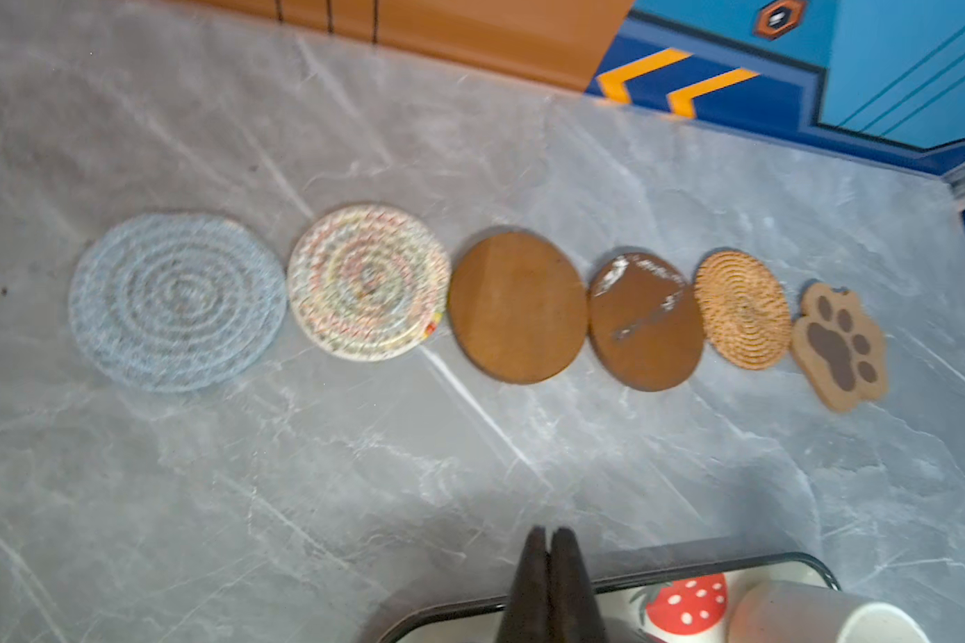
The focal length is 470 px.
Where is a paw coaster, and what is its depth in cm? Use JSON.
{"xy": [839, 345], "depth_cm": 45.8}
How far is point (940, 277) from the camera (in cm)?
56.5
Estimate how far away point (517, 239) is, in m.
0.365
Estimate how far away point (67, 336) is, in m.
0.259
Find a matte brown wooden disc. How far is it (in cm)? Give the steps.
Location: (515, 293)
Opposite edges: (476, 245), (560, 371)
Size in pixels = √((560 − 476)² + (371 − 245)²) = 151 px
Actual size ≈ 10.7 cm
Distance from the camera = focal length × actual size ÷ size in pixels = 470 × 10.7 ÷ 151 = 33.3 cm
